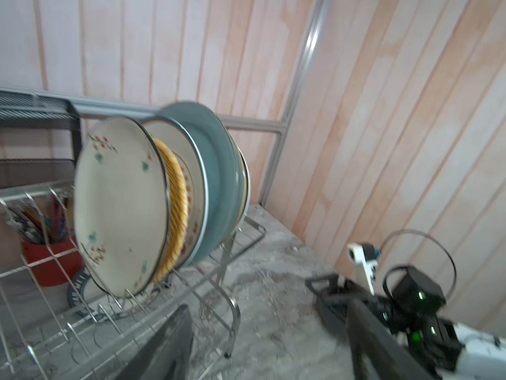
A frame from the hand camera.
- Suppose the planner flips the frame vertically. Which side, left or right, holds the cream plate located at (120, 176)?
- left
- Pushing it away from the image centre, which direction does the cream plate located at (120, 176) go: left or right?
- left
